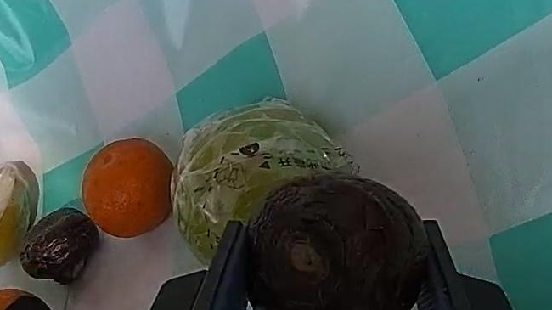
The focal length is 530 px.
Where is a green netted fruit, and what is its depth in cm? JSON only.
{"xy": [244, 152], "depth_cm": 15.5}
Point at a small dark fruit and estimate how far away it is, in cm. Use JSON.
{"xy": [334, 244], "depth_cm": 10.1}
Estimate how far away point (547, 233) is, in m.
0.13
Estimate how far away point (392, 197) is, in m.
0.11
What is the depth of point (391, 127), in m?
0.17
